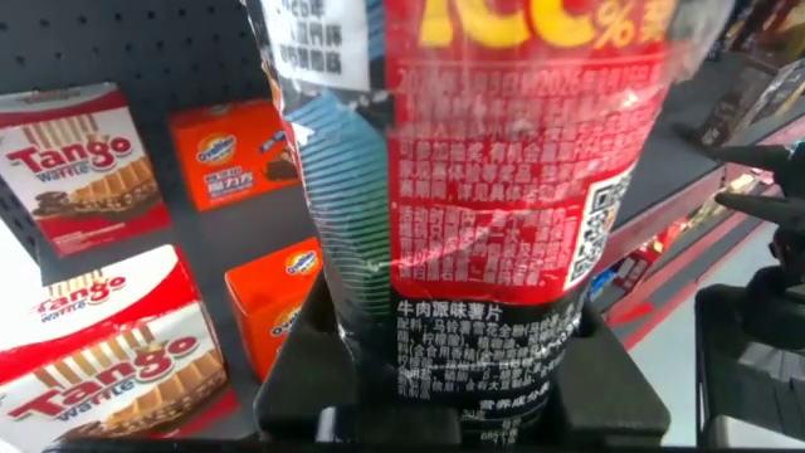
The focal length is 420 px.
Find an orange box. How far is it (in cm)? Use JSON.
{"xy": [233, 151], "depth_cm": 42.7}
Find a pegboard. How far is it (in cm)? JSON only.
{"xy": [171, 48], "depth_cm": 37.1}
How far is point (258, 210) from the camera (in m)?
0.475
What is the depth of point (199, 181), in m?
0.420
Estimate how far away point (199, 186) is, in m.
0.423
